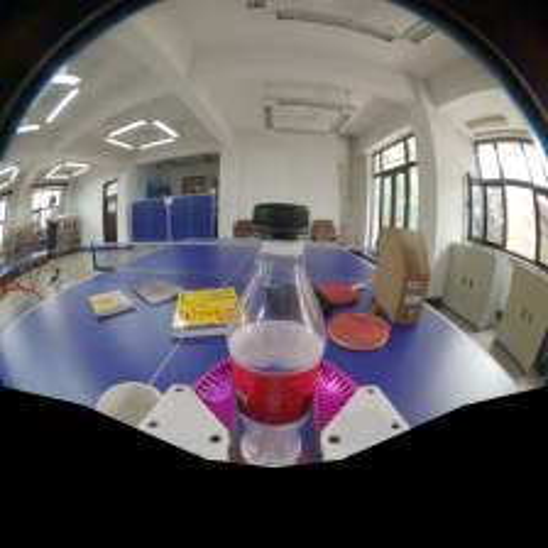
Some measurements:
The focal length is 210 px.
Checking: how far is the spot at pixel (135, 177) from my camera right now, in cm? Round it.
Roughly 601 cm.
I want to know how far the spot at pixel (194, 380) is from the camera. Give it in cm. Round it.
Maybe 32 cm.
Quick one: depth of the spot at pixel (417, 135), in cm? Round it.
About 212 cm.
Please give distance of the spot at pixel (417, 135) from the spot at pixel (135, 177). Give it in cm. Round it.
Roughly 834 cm.
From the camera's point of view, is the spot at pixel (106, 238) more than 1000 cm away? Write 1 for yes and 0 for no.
0
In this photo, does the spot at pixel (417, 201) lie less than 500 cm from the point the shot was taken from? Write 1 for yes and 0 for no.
1
